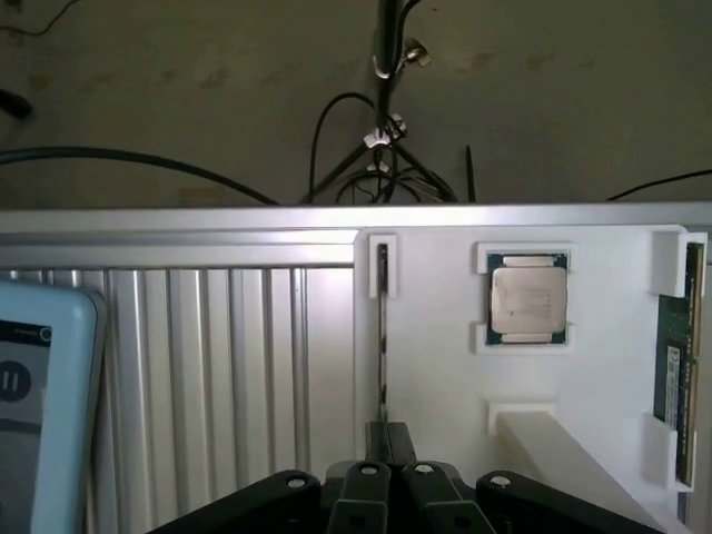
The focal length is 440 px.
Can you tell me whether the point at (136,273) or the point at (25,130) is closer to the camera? The point at (136,273)
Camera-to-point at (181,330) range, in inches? 10.8 in
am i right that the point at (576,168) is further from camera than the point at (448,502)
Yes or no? Yes
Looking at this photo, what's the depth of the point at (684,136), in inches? 42.3 in
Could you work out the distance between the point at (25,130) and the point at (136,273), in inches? 45.8 in
